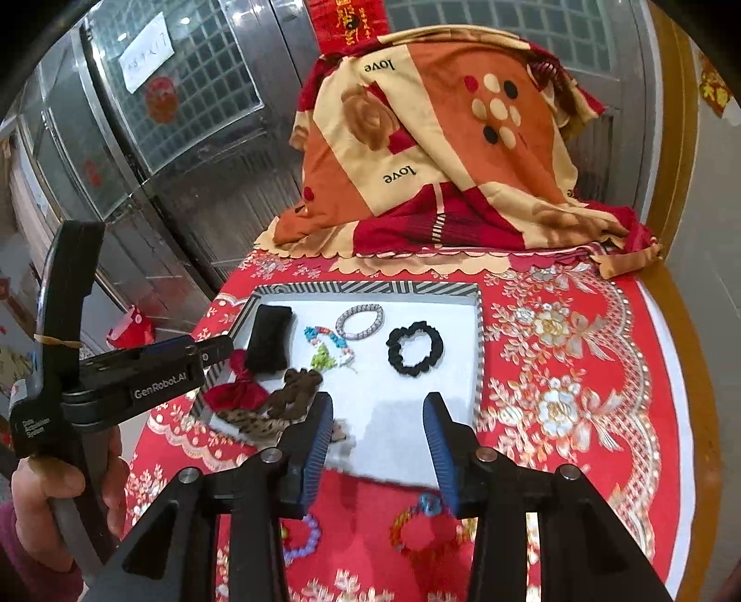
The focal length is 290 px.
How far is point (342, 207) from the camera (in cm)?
49.0
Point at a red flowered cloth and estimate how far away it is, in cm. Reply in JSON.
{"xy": [577, 381], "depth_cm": 24.9}
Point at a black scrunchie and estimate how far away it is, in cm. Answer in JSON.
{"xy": [420, 327], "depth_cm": 32.9}
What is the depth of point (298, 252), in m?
0.514
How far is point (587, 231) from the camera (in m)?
0.333
